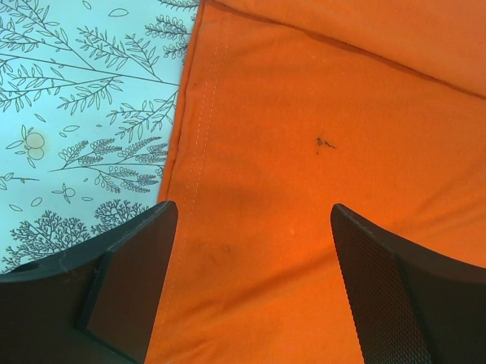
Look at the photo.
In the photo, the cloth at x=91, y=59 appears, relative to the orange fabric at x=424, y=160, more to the left.
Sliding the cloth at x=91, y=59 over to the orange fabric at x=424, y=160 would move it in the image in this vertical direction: down.
